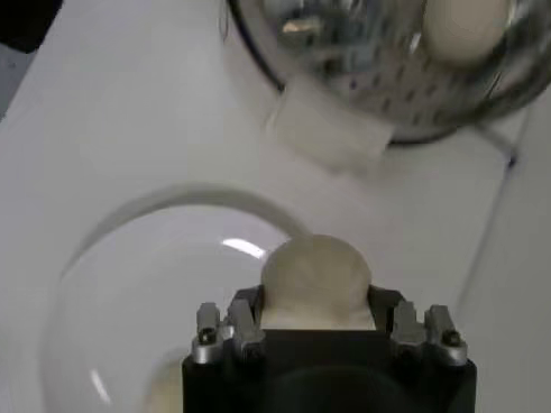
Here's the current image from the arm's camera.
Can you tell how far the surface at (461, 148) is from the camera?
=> 49.8 cm
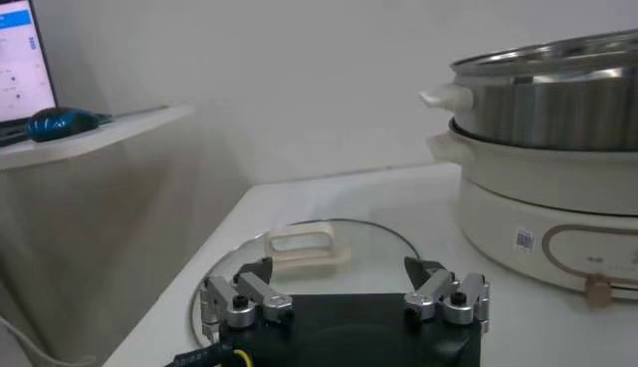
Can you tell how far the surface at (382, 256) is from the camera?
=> 42.3 cm
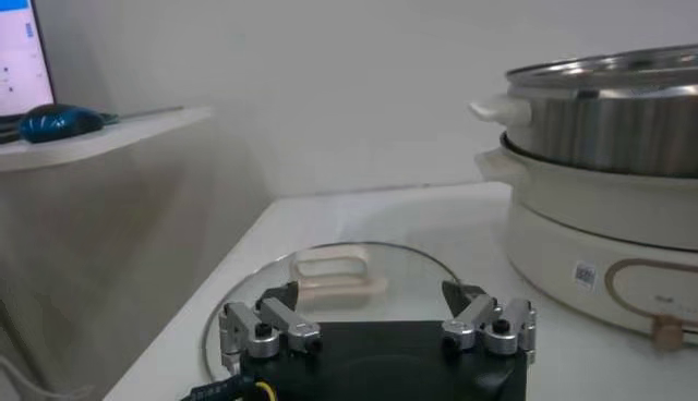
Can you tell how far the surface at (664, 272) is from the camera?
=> 26.9 cm
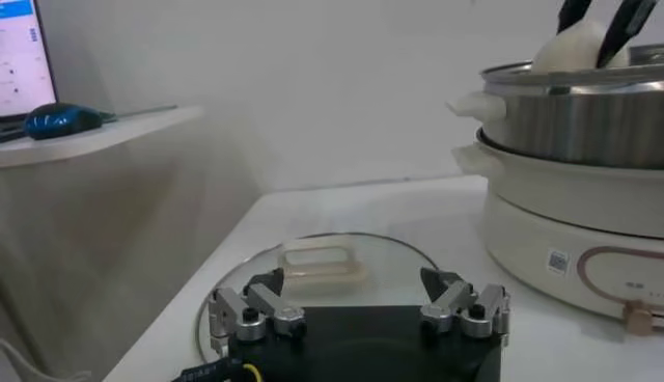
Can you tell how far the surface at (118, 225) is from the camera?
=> 83.6 cm
